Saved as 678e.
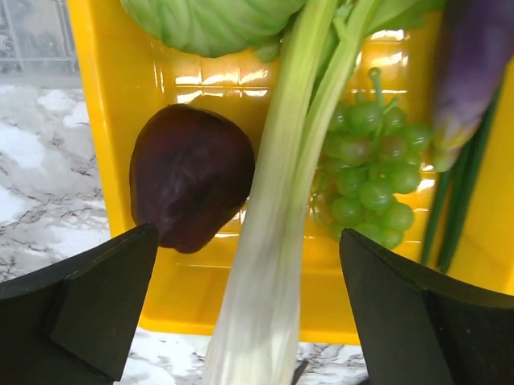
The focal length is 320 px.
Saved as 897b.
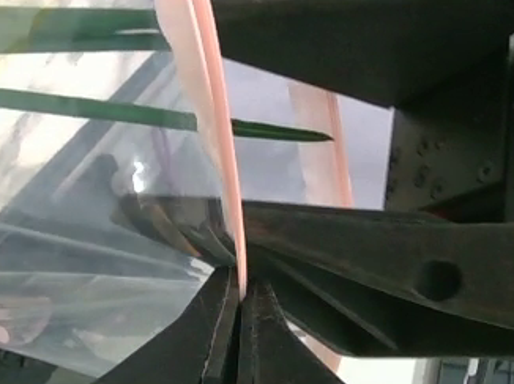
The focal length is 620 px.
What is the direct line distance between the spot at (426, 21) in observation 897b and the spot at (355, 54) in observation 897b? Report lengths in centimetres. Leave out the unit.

2.3

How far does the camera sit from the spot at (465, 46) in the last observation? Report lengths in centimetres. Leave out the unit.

16.0

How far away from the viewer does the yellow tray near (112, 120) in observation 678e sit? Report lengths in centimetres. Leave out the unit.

16.9

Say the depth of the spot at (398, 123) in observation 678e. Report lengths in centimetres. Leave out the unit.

19.0

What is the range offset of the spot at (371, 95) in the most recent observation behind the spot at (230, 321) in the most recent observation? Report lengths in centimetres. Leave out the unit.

8.2

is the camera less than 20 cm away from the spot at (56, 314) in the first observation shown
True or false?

True

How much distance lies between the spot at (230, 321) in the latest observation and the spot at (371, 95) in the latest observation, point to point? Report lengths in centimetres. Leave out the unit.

10.5

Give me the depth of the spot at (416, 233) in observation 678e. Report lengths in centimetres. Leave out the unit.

23.7

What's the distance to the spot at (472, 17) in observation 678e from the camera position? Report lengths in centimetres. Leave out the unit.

14.8

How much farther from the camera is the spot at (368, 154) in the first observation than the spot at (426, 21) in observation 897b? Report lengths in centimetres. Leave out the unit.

3.0

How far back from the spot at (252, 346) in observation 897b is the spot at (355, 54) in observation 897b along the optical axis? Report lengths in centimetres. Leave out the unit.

7.4

